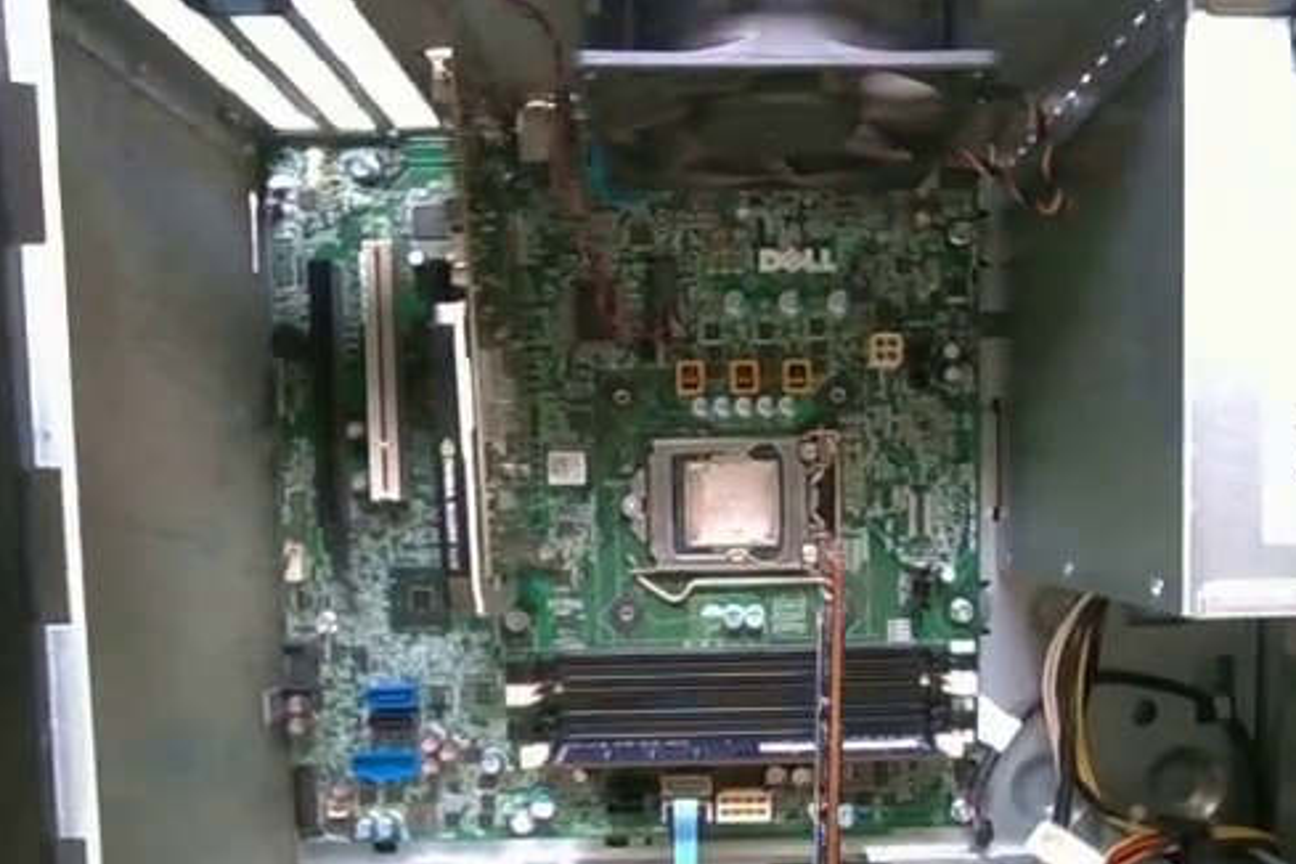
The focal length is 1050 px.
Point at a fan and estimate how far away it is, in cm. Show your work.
Position in the image: (807, 67)
Edge pixels: (581, 60), (992, 66)
Span in the image = √((992 − 581)² + (66 − 60)²) = 411 px
True span ≈ 8.7 cm
Distance = focal length × true span / span in the image = 1050 × 8.7 / 411 = 22.2 cm
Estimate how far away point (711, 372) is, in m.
0.364
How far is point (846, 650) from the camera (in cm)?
36.8
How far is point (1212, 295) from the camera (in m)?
0.226
